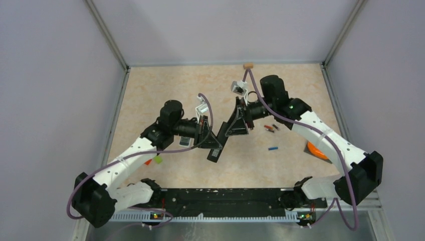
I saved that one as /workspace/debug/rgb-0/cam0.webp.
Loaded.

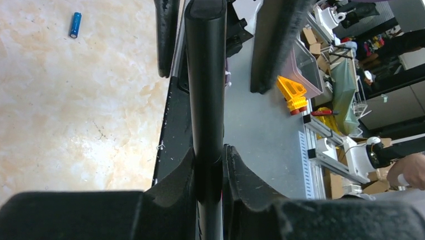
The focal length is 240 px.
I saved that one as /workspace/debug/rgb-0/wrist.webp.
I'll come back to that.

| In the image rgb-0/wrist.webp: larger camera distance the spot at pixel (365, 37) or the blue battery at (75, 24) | the spot at pixel (365, 37) |
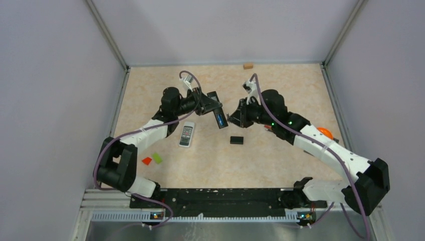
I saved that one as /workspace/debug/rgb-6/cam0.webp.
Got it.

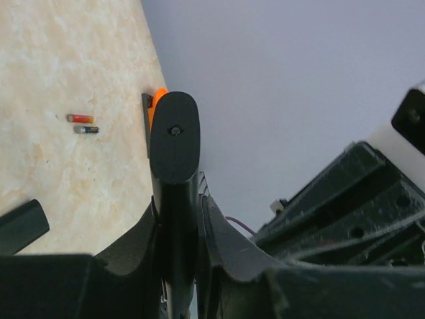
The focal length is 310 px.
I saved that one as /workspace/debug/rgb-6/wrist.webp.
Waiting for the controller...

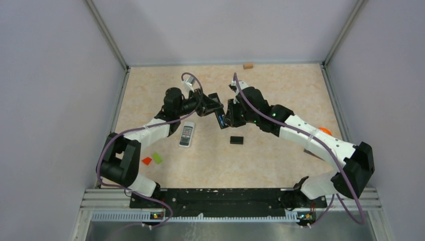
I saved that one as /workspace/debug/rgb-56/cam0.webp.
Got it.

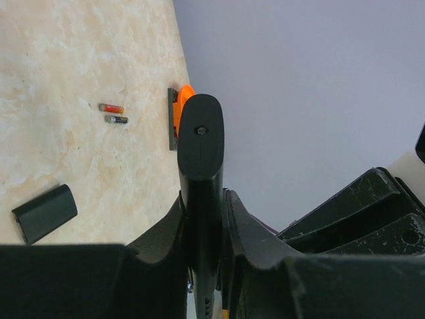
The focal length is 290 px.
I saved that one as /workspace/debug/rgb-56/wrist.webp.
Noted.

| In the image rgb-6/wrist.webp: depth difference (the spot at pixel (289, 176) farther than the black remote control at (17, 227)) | 53.5 centimeters |
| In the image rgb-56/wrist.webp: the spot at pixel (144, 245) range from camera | 8.3 centimeters |
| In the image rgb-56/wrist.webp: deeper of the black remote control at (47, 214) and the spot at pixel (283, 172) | the spot at pixel (283, 172) |
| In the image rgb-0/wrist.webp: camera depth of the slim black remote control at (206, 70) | 8.7 centimeters |
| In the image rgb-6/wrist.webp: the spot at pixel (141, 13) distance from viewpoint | 64.7 centimeters |
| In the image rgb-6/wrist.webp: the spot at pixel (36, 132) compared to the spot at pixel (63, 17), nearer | the spot at pixel (36, 132) |
